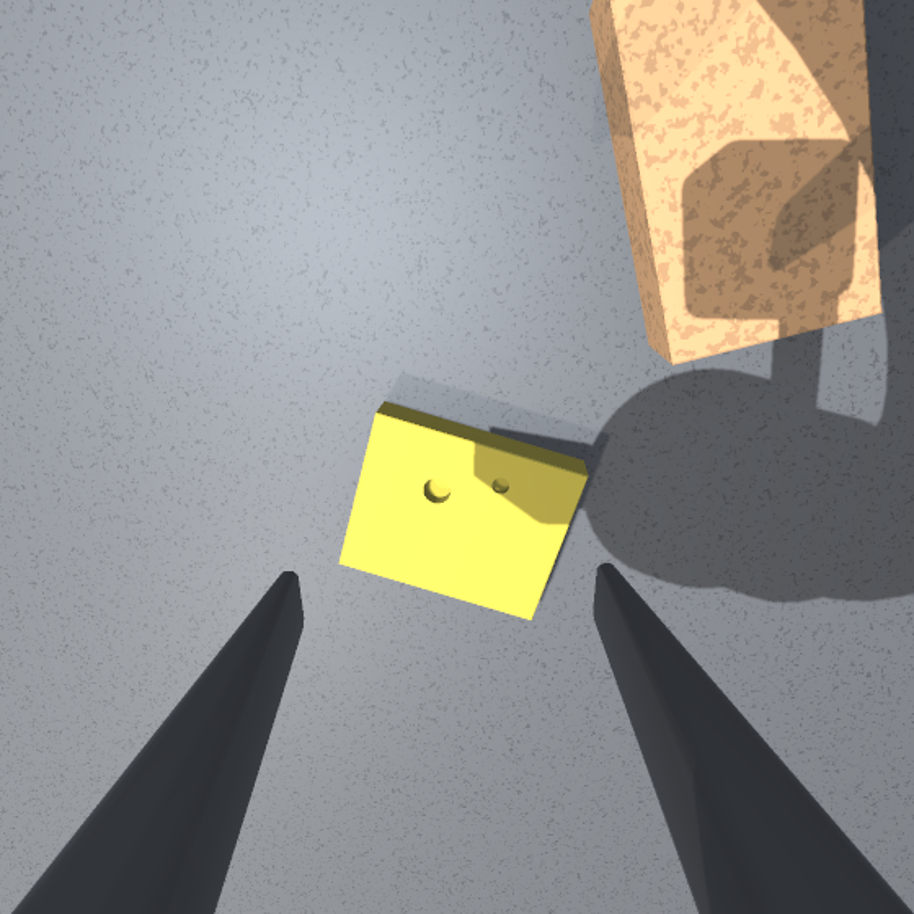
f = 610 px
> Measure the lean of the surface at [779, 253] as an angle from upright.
90°
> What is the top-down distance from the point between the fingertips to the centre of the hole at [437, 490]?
1 in
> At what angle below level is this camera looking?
69°
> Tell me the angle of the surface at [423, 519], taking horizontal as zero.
0°
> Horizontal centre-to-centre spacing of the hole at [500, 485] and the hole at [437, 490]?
1 in
